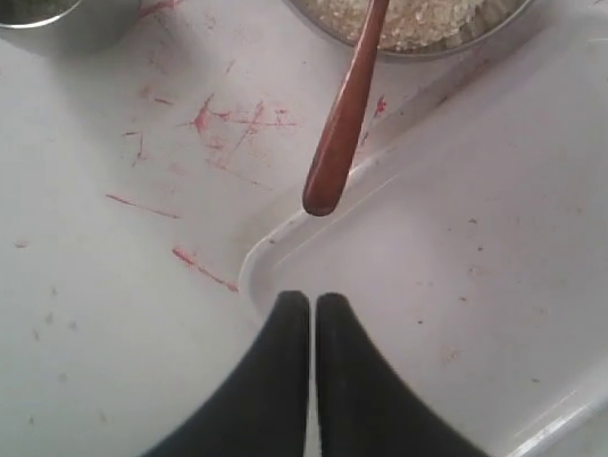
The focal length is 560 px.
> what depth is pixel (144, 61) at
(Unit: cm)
29.6
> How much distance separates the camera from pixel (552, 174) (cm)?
31.6
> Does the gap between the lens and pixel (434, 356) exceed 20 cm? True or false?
True.
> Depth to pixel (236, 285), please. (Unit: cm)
30.8
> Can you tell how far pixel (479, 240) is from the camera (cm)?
31.5
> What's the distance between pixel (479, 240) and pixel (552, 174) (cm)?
5.6
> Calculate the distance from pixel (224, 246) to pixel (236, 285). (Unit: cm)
2.3
